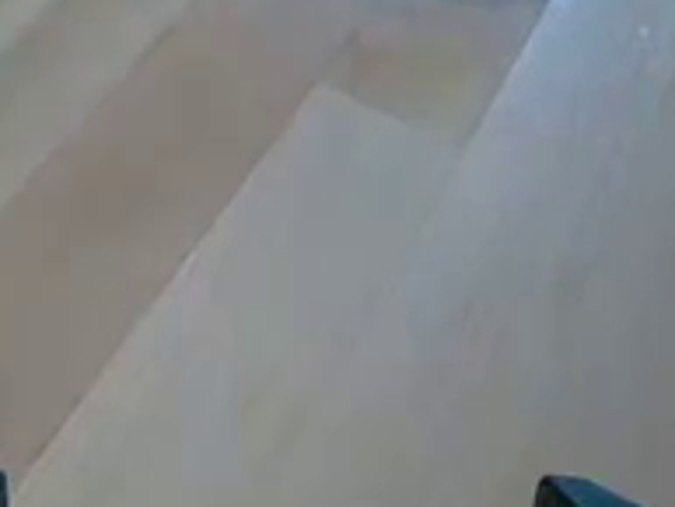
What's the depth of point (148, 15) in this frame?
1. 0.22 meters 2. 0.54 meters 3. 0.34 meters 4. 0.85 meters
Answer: 3
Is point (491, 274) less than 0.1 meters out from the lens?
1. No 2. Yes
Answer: 1
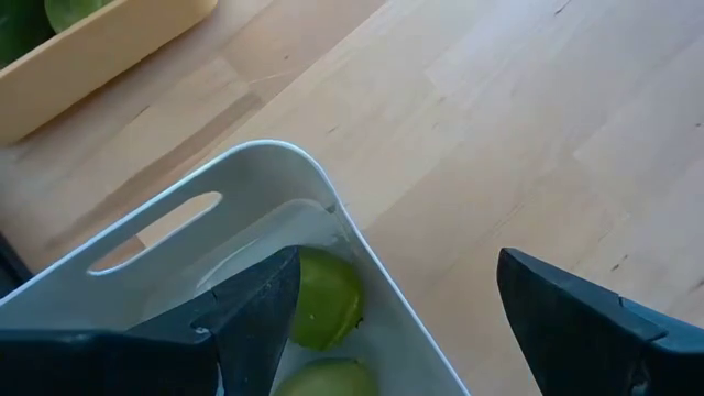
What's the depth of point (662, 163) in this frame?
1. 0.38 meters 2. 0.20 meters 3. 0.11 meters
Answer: 2
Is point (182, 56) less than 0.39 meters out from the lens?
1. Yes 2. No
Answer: 1
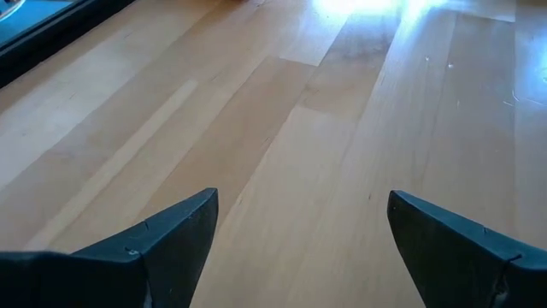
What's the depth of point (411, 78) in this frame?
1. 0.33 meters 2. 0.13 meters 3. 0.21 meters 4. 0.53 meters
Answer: 3
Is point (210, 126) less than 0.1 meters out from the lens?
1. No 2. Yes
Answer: 1
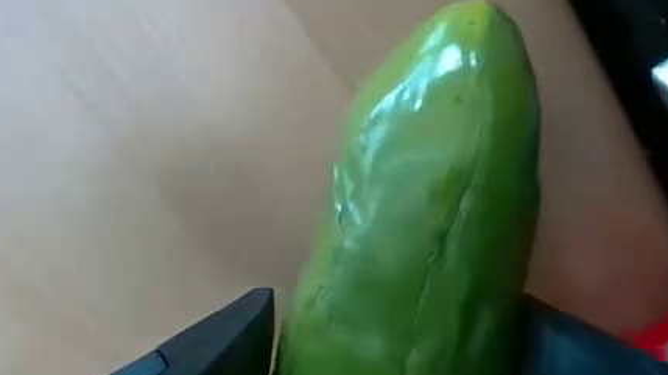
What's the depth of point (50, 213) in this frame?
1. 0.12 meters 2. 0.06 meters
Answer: 1
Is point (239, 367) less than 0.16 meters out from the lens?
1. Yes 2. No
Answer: 1
